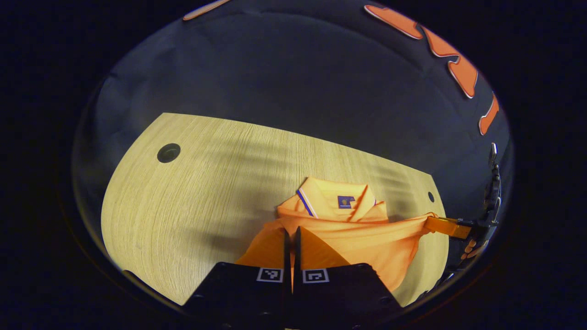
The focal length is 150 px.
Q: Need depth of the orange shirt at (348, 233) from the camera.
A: 19.4 centimetres
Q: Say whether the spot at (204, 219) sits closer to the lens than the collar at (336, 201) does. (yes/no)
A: yes
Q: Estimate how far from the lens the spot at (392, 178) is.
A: 35.9 centimetres
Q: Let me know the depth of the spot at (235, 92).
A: 25.5 centimetres
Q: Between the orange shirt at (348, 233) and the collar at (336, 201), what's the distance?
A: 8.5 centimetres
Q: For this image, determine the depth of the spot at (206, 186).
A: 22.5 centimetres
